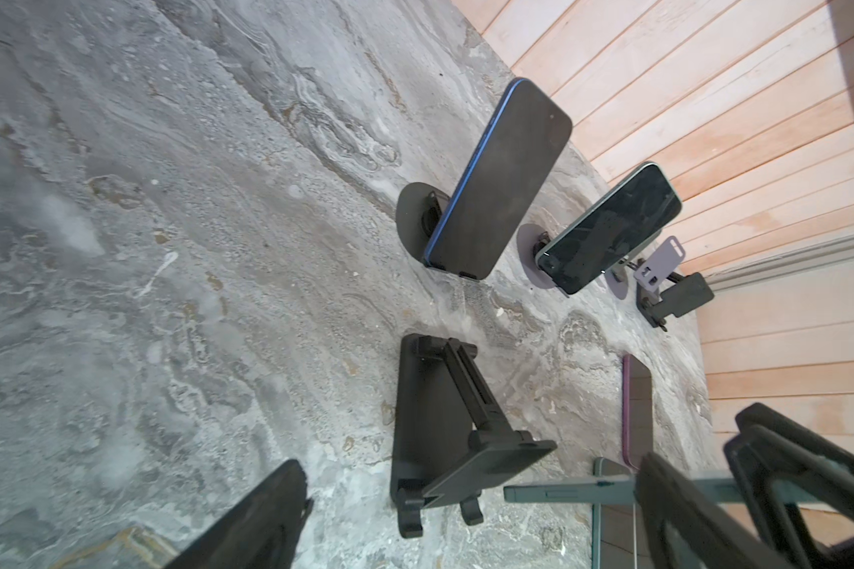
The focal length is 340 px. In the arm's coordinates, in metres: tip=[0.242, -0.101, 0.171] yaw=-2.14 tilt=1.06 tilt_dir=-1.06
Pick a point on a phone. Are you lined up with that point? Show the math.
Phone: at (525, 137)
Spot straight below the gripper: (304, 453)
Offset right in the picture ≈ 0.081 m
Offset up in the picture ≈ 0.195 m
Picture right, in the arm's axes = (cos(yaw), sin(yaw)) = (cos(-2.14), sin(-2.14)) = (-0.539, -0.842)
Picture up, in the arm's axes = (-sin(yaw), cos(yaw)) = (0.842, -0.539)
Move = offset right × picture right + offset up × picture up = 0.081 × (-0.539, -0.842) + 0.195 × (0.842, -0.539) = (0.121, -0.173) m
New position = tip + move = (0.242, -0.101) + (0.121, -0.173) = (0.363, -0.274) m
Distance to move = √(0.121² + (-0.173)²) = 0.211 m
Lined up (within 0.02 m)? 0.211 ≥ 0.02, so no
